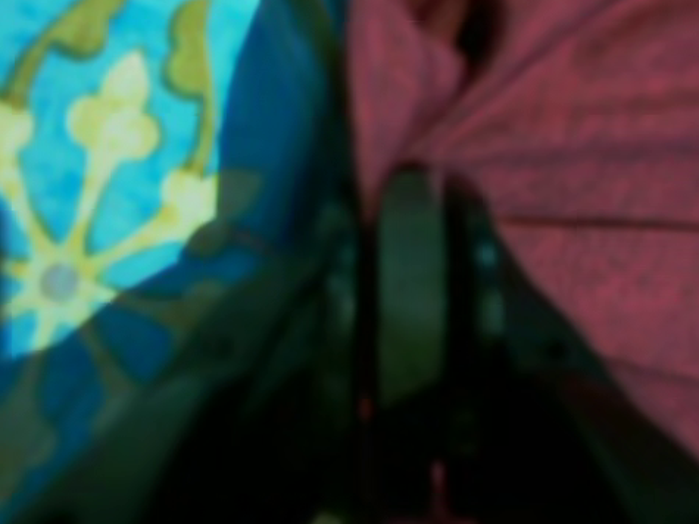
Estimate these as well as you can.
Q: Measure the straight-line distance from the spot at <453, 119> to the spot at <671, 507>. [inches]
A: 2.8
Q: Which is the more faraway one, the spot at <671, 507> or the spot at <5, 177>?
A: spot at <5, 177>
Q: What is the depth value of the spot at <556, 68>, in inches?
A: 4.9
